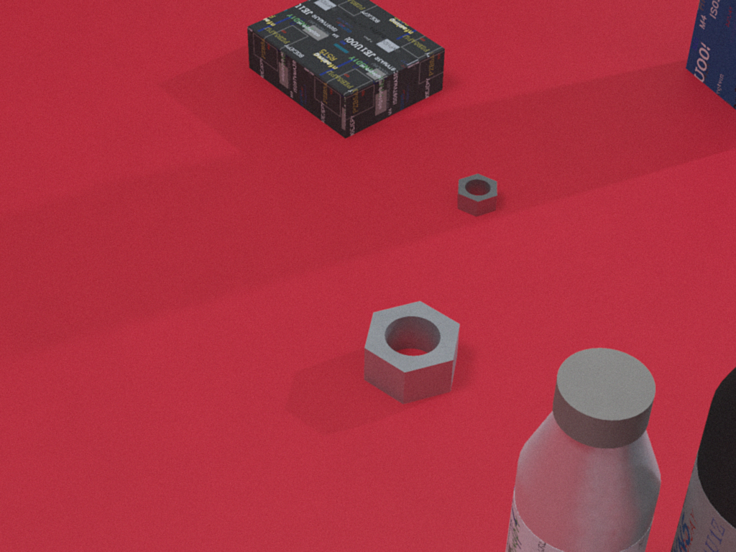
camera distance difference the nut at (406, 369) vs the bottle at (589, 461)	16.3 cm
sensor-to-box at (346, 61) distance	74.7 cm
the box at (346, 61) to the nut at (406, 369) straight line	21.9 cm
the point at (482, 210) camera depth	69.9 cm
